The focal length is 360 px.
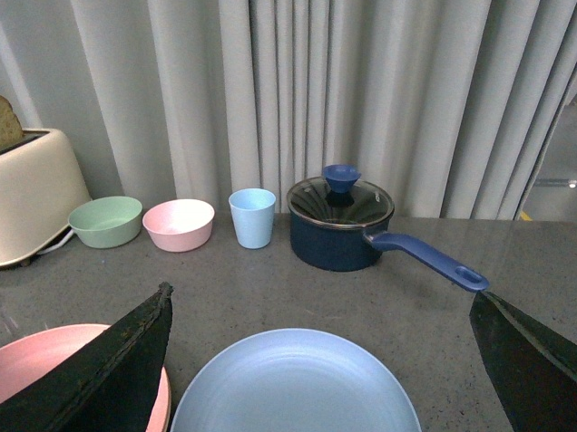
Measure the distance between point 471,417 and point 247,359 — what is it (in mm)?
235

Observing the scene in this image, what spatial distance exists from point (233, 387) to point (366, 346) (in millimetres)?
166

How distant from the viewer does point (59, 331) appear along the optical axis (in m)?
0.40

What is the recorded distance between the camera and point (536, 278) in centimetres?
54.9

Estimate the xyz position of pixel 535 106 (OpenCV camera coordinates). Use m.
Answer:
(0.400, -0.178, 0.581)

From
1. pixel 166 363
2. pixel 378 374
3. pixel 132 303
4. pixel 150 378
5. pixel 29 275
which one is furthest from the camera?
pixel 29 275

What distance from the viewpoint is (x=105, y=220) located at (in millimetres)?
668

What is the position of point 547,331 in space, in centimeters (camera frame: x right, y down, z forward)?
(5.8, 2.6, 7.9)

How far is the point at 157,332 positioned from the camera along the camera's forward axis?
0.291 feet

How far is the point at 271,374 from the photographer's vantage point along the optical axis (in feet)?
1.27

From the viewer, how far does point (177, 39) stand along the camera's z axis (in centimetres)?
55.3

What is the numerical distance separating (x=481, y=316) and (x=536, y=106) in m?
0.64

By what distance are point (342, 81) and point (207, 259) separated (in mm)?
364

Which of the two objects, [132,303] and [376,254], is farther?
[376,254]

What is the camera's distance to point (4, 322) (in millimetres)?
459

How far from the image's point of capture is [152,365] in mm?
87

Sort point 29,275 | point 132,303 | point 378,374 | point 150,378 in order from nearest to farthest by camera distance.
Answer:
point 150,378 → point 378,374 → point 132,303 → point 29,275

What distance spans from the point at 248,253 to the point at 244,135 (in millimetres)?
206

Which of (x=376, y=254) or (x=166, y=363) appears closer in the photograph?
(x=166, y=363)

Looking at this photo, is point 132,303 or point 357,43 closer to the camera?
point 132,303

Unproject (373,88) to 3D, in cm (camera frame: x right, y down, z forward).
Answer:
(14.4, -21.8, 61.4)

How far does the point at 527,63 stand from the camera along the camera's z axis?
55.4 centimetres

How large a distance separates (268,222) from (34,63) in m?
0.47
